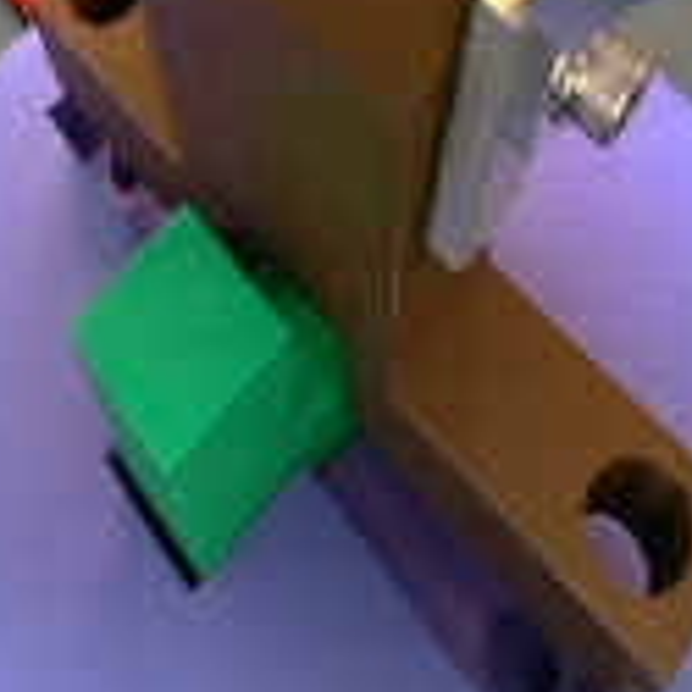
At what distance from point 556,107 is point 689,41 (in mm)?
235

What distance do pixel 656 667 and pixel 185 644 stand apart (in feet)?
0.32

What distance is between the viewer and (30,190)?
23.3 cm

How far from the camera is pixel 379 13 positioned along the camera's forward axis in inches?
4.88

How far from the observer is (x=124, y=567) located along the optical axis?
0.20m

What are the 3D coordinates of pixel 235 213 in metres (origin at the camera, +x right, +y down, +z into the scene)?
(-0.026, -0.023, 0.198)

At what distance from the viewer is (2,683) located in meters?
0.19

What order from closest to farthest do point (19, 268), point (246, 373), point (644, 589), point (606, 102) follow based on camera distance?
point (606, 102), point (246, 373), point (644, 589), point (19, 268)

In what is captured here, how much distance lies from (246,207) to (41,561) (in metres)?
0.08

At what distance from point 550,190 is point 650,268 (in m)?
0.03

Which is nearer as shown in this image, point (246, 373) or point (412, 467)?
point (246, 373)

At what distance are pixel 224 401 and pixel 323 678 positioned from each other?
0.204 feet

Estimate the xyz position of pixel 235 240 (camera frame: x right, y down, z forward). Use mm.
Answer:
(-27, -19, 209)

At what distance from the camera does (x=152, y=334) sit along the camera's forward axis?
16.2 cm

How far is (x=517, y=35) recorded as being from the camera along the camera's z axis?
110 millimetres

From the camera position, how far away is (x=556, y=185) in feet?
0.78

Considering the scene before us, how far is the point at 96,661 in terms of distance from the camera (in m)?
0.20

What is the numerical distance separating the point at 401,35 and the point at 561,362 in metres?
0.08

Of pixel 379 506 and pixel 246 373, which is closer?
pixel 246 373

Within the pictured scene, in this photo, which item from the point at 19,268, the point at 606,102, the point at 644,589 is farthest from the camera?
the point at 19,268

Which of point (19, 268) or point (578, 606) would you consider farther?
point (19, 268)

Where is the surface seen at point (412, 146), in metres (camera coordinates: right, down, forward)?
(0.009, -0.022, 0.126)

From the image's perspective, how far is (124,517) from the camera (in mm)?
205
